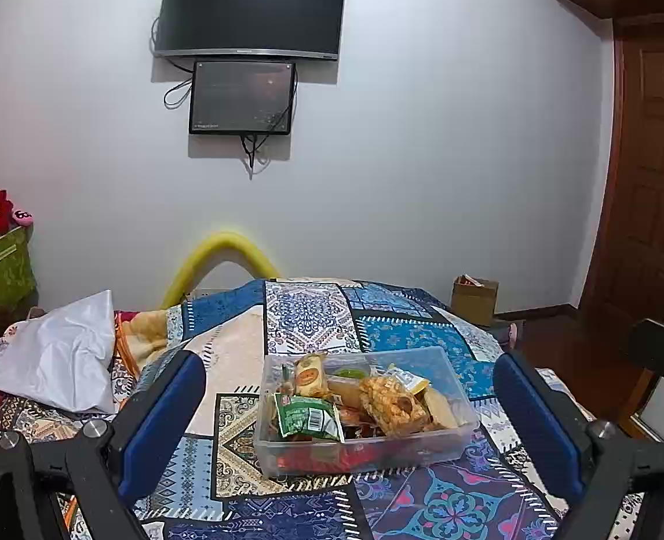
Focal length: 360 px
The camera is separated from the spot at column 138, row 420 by 0.08 metres.
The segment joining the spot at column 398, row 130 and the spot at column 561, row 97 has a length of 1.05 metres.
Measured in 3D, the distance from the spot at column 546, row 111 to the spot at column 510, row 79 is 0.30 metres.
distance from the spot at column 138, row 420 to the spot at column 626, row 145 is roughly 2.35 metres
